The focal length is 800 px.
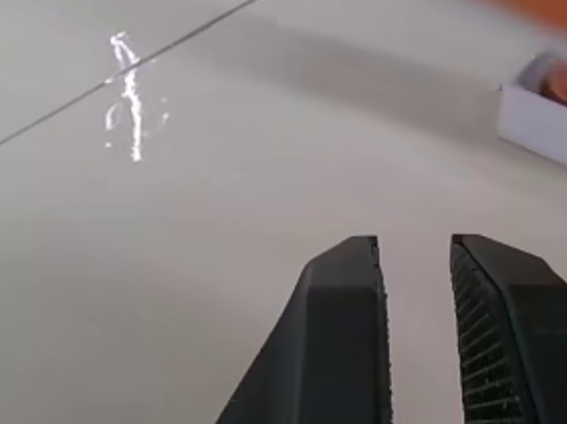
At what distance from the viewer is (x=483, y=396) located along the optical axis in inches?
3.07

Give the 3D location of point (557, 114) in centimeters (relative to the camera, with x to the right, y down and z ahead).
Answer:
(8.2, -2.9, 23.4)

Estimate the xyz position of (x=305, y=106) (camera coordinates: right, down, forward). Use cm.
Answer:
(0.8, -3.6, 26.8)

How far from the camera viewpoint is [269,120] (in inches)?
10.39

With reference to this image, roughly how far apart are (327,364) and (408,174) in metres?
0.179

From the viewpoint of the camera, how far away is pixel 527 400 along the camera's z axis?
65 mm

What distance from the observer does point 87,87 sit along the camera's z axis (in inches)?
11.11

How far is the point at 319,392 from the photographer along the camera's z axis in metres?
0.067

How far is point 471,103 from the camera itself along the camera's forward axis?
26.5 centimetres

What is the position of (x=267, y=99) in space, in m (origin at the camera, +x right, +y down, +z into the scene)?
(-0.005, -0.038, 0.270)

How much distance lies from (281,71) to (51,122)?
0.079 m

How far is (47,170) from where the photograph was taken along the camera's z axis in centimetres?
25.3

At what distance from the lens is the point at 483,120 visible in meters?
0.260

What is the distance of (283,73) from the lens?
280 mm
